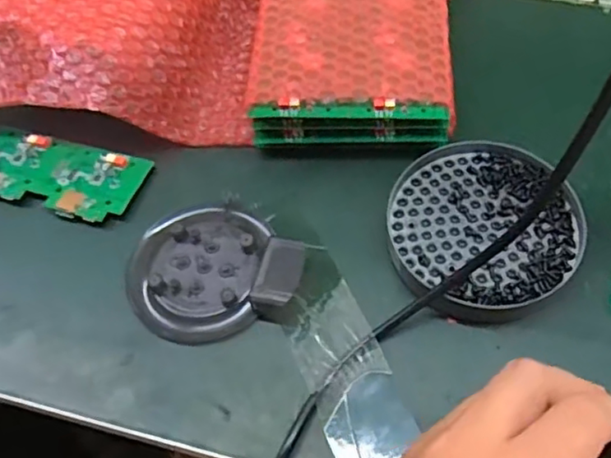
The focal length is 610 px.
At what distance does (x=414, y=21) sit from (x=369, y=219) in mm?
142

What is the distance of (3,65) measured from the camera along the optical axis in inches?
16.37

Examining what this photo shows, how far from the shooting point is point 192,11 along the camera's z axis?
44.6 centimetres

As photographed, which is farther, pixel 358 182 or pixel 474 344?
pixel 358 182

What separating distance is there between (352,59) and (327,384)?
0.671 feet

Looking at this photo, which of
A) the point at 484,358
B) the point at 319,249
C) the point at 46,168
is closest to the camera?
the point at 484,358

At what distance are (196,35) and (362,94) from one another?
0.146 m

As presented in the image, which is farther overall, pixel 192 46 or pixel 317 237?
pixel 192 46

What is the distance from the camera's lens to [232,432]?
12.61 inches

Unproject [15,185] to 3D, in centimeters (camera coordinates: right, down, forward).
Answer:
(-18.8, -2.9, 41.6)

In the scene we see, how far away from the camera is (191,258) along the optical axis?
0.375 meters

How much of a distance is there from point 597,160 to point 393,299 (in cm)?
17.0

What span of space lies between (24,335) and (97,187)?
100 mm

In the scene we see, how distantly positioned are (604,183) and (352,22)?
0.645ft

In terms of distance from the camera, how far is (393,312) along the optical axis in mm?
340

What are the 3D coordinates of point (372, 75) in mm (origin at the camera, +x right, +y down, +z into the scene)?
(43, -97, 383)

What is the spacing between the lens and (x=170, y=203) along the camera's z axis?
405 millimetres

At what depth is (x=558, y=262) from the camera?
33.9cm

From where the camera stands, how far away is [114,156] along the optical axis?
41.8 centimetres

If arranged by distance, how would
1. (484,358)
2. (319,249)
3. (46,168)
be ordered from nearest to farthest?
(484,358), (319,249), (46,168)

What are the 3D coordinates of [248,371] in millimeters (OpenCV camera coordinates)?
(-30, 77, 338)

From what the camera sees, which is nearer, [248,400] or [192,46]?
[248,400]

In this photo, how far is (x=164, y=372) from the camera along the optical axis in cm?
34.3
